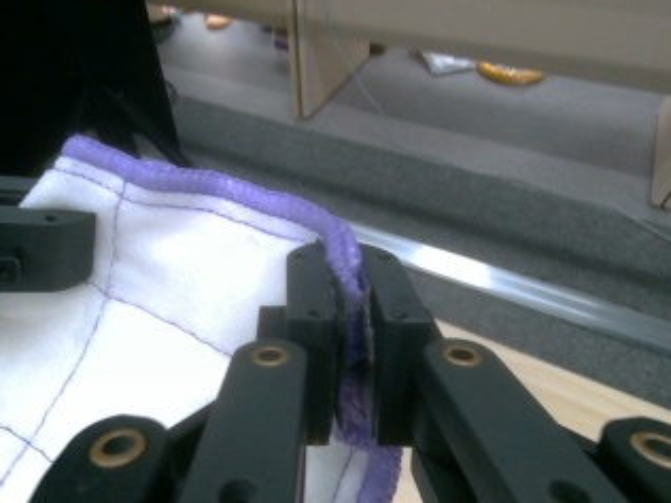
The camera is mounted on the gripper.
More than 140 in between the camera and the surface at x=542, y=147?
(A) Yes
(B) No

(B) No

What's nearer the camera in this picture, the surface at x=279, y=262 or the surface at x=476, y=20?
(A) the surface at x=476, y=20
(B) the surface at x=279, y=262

(B) the surface at x=279, y=262

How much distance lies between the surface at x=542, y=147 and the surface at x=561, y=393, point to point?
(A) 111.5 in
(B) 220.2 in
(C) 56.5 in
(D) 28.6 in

(C) 56.5 in

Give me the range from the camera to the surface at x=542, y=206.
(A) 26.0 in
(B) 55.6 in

(B) 55.6 in

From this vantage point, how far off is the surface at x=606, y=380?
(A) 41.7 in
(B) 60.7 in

(A) 41.7 in

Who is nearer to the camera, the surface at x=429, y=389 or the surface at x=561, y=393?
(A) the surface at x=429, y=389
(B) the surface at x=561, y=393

(A) the surface at x=429, y=389

